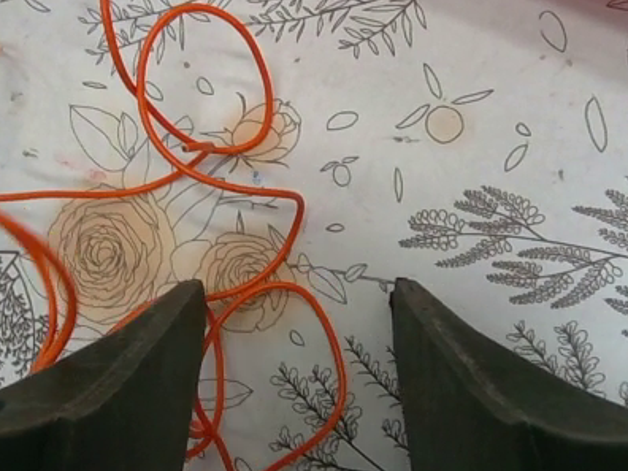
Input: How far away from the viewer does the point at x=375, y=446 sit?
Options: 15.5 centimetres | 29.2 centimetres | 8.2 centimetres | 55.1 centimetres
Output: 15.5 centimetres
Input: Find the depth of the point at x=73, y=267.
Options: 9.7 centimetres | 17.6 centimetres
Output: 17.6 centimetres
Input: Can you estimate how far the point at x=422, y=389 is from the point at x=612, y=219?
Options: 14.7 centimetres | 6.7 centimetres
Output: 6.7 centimetres
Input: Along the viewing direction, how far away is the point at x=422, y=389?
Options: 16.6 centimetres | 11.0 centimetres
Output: 11.0 centimetres
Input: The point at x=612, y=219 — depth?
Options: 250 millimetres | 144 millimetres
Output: 144 millimetres
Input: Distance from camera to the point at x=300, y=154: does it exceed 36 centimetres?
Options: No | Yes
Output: No
